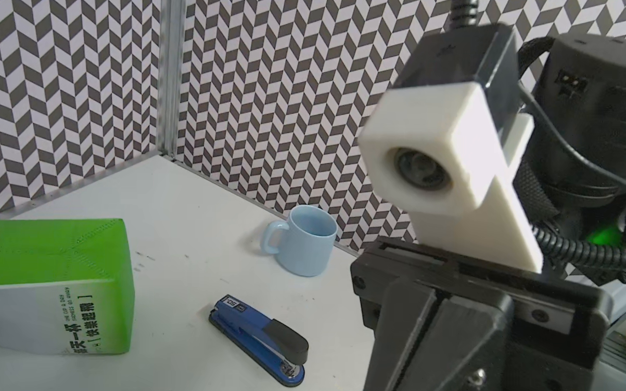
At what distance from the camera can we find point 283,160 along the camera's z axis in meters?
0.775

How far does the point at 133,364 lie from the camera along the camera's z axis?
1.352 feet

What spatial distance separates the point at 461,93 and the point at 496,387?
10.9 centimetres

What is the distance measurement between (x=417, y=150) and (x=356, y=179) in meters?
0.640

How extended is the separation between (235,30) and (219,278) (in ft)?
1.461

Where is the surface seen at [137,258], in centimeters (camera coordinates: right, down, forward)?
(-28.1, 9.8, 55.6)

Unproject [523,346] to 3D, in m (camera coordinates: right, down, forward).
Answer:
(0.084, 0.056, 0.132)

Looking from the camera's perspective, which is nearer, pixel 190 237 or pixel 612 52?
pixel 612 52

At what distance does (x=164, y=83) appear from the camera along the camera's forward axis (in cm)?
76.9

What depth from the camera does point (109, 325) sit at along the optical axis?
1.249ft

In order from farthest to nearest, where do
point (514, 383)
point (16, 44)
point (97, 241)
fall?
point (16, 44) → point (97, 241) → point (514, 383)

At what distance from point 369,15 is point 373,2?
0.061 ft

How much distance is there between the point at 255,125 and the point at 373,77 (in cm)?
26.3

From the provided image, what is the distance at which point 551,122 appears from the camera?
0.161 m

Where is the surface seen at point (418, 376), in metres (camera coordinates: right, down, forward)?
(0.037, 0.059, 0.114)

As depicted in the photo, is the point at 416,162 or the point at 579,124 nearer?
the point at 416,162

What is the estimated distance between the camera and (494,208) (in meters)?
0.119

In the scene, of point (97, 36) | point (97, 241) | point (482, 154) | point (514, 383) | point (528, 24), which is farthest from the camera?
point (97, 36)

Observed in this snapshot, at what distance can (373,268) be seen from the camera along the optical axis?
155 millimetres

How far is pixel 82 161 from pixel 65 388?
15.88 inches

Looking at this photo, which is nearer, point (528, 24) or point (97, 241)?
point (97, 241)

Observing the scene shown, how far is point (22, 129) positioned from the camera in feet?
1.753

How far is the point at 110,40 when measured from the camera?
628 mm
